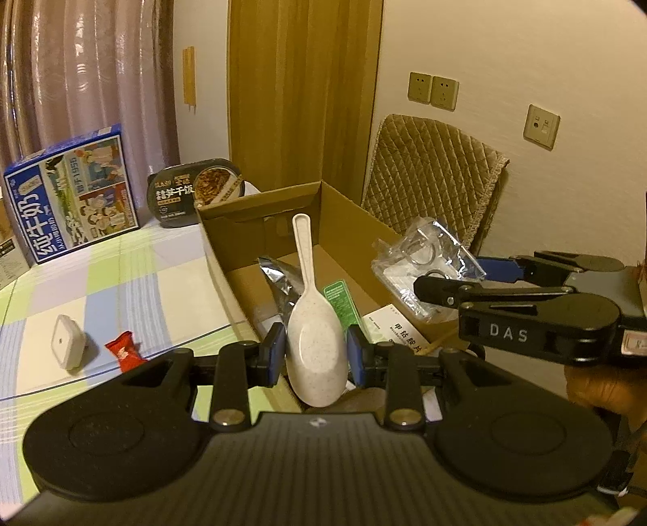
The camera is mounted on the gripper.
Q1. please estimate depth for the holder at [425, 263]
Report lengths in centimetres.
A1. 22.5 cm

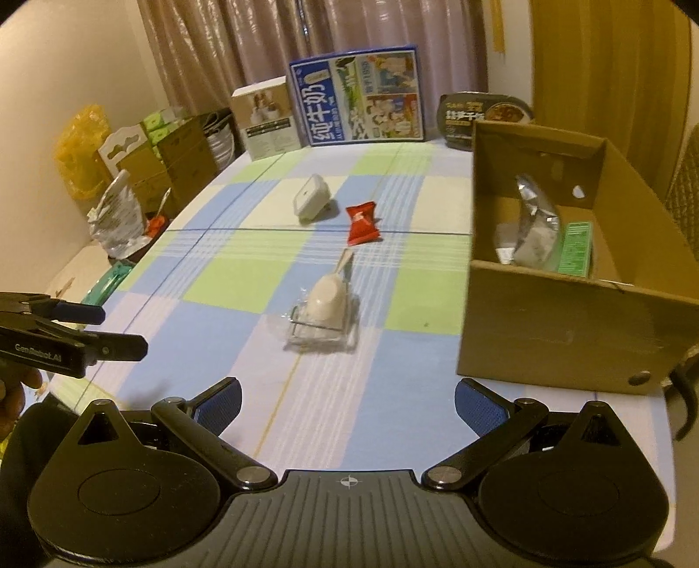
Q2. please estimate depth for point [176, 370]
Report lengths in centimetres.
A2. 33.6 cm

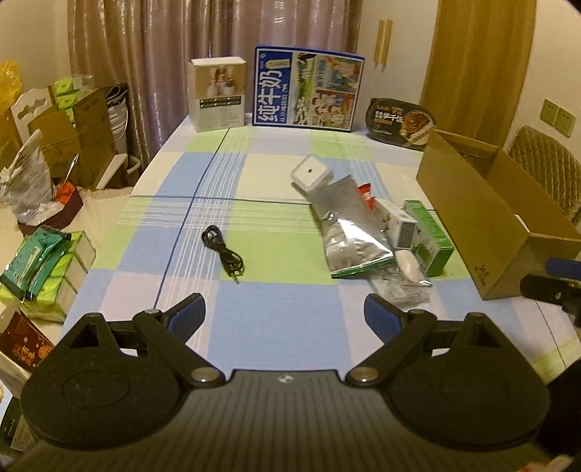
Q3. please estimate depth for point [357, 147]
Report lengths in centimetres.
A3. 65.6 cm

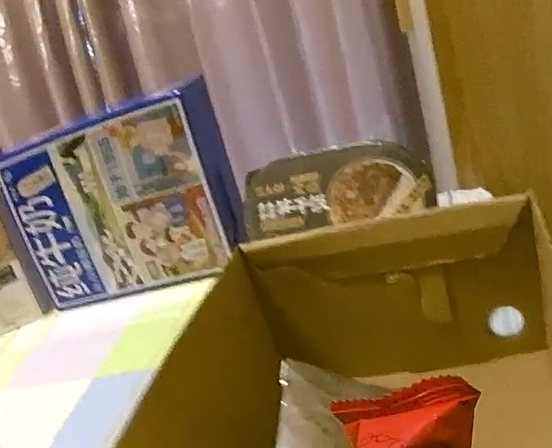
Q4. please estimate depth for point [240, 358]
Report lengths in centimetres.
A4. 40.3 cm

